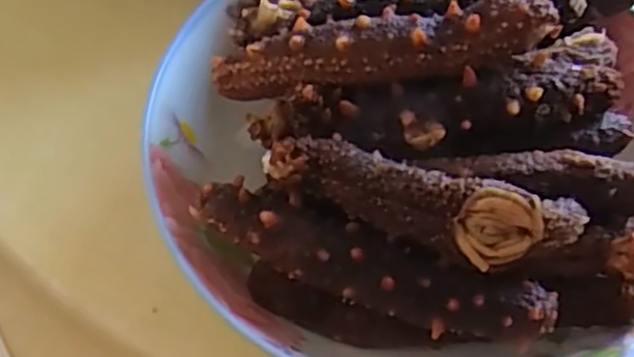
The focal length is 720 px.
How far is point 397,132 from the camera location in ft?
0.73

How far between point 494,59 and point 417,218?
0.196ft

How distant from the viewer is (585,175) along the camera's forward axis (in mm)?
219

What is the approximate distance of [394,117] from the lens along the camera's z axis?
22.2 centimetres

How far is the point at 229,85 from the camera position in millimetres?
231

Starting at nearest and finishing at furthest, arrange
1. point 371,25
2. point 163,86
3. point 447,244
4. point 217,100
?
point 447,244 → point 371,25 → point 163,86 → point 217,100

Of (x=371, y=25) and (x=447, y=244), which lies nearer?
(x=447, y=244)

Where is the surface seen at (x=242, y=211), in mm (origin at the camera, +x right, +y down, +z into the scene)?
(-22, 10, 215)

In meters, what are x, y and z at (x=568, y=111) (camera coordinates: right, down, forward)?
(0.079, -0.021, 0.229)

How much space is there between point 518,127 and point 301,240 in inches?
3.01

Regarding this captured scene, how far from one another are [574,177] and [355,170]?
6.7cm

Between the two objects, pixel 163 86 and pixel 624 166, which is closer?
pixel 624 166

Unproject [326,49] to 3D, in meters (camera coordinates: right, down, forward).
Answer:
(0.003, -0.040, 0.223)

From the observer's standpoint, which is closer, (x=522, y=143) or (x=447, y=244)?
(x=447, y=244)

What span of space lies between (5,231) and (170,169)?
0.07 meters

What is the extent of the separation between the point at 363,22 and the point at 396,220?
0.06 m

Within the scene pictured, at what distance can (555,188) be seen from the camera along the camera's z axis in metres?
0.22

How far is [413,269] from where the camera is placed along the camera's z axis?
205 mm

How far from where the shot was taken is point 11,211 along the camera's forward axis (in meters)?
0.27

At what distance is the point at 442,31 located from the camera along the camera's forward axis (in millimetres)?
225

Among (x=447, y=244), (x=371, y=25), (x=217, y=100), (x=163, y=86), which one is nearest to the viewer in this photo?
(x=447, y=244)

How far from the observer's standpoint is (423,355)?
228mm

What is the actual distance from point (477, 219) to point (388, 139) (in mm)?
38
